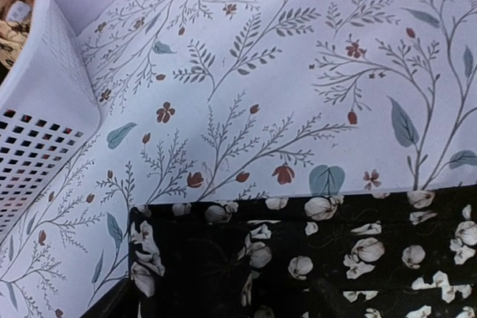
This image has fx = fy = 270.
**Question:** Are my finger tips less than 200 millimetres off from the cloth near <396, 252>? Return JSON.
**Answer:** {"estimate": true}

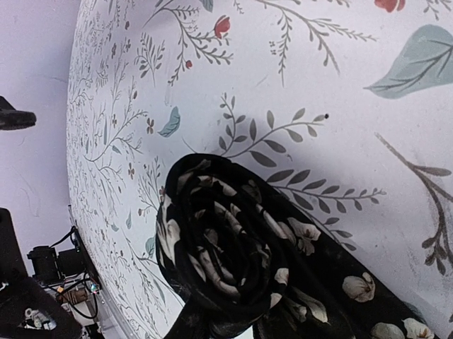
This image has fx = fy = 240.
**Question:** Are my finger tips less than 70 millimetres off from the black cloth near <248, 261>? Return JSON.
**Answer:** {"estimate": true}

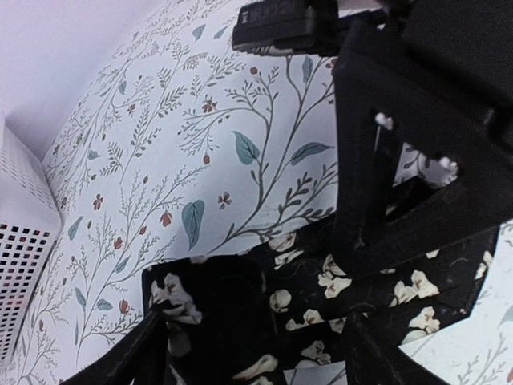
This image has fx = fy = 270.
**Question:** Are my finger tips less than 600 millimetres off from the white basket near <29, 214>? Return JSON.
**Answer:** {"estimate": true}

